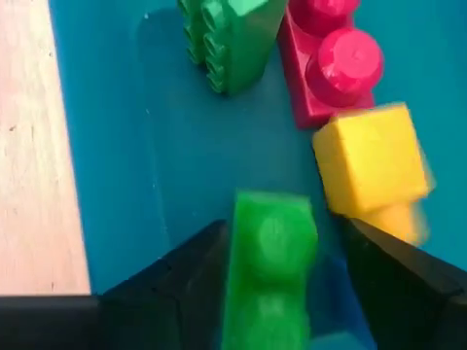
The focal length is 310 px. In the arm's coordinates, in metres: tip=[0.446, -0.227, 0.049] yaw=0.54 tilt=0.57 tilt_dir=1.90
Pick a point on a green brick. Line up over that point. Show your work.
Green brick: pixel (271, 257)
Where the gripper would land: (284, 229)
Offset right in the image ~ -0.006 m
Offset up in the image ~ -0.008 m
Image right, in the arm's axes = (cos(yaw), sin(yaw)) = (cos(0.54), sin(0.54)) = (0.858, 0.514)
Image up, in the arm's axes = (-sin(yaw), cos(yaw)) = (-0.514, 0.858)
Move = offset right * image right + offset up * image up = -0.006 * (0.858, 0.514) + (-0.008) * (-0.514, 0.858) = (-0.001, -0.010) m
New position = tip + move = (0.446, -0.227) + (-0.001, -0.010) = (0.445, -0.237) m
Distance to move = sqrt((-0.001)**2 + (-0.010)**2) = 0.010 m
Lined up already (within 0.02 m)? 0.010 < 0.02, so yes
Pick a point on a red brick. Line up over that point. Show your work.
Red brick: pixel (331, 68)
Where the gripper would land: (284, 229)
Offset right in the image ~ 0.018 m
Offset up in the image ~ 0.061 m
Image right, in the arm's axes = (cos(yaw), sin(yaw)) = (cos(0.54), sin(0.54)) = (0.858, 0.514)
Image up, in the arm's axes = (-sin(yaw), cos(yaw)) = (-0.514, 0.858)
Move = offset right * image right + offset up * image up = 0.018 * (0.858, 0.514) + 0.061 * (-0.514, 0.858) = (-0.016, 0.062) m
New position = tip + move = (0.446, -0.227) + (-0.016, 0.062) = (0.430, -0.165) m
Distance to move = sqrt((-0.016)**2 + 0.062**2) = 0.064 m
Lined up already (within 0.02 m)? 0.064 >= 0.02, so no
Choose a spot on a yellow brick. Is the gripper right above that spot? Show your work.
Yellow brick: pixel (372, 165)
Where the gripper would land: (284, 229)
Offset right in the image ~ 0.035 m
Offset up in the image ~ 0.025 m
Image right, in the arm's axes = (cos(yaw), sin(yaw)) = (cos(0.54), sin(0.54)) = (0.858, 0.514)
Image up, in the arm's axes = (-sin(yaw), cos(yaw)) = (-0.514, 0.858)
Move = offset right * image right + offset up * image up = 0.035 * (0.858, 0.514) + 0.025 * (-0.514, 0.858) = (0.017, 0.039) m
New position = tip + move = (0.446, -0.227) + (0.017, 0.039) = (0.463, -0.188) m
Distance to move = sqrt(0.017**2 + 0.039**2) = 0.043 m
Lined up (within 0.02 m)? 0.043 >= 0.02, so no
